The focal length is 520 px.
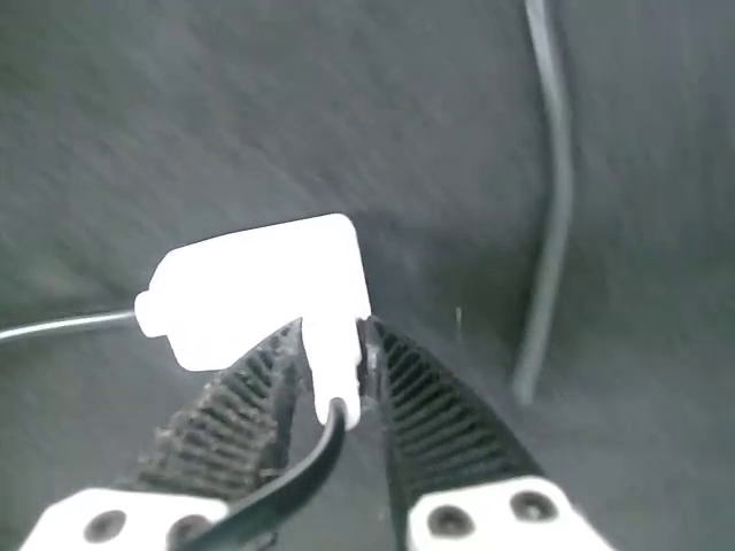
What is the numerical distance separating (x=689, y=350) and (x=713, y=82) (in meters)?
0.071

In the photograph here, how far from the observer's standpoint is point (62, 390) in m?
0.162

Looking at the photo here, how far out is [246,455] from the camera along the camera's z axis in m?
0.089

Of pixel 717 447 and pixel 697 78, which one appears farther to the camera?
pixel 717 447

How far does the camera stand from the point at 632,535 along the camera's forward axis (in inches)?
7.16

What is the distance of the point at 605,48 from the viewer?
0.106 meters

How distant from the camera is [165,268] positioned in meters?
0.136

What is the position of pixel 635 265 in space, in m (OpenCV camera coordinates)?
(0.068, -0.001, 0.130)

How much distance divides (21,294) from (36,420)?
0.051m

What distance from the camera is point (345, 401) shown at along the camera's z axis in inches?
4.65

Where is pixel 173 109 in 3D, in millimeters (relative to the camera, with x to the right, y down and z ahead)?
(-42, -35, 117)

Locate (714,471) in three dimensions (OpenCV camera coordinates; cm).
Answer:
(11.2, 6.4, 16.4)

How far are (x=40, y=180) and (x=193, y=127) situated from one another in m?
0.042

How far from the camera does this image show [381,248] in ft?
0.430

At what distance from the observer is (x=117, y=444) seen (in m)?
0.173

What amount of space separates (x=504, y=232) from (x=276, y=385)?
65mm

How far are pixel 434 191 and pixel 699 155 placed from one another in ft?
0.191

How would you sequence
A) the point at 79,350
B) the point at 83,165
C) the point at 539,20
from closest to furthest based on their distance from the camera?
the point at 539,20 < the point at 83,165 < the point at 79,350

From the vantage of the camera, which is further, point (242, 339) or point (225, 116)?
point (242, 339)

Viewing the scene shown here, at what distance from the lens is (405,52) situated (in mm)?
108

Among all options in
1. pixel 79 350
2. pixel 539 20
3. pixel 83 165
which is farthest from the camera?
pixel 79 350

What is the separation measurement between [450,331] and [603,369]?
45 millimetres

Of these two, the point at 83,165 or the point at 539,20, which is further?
the point at 83,165
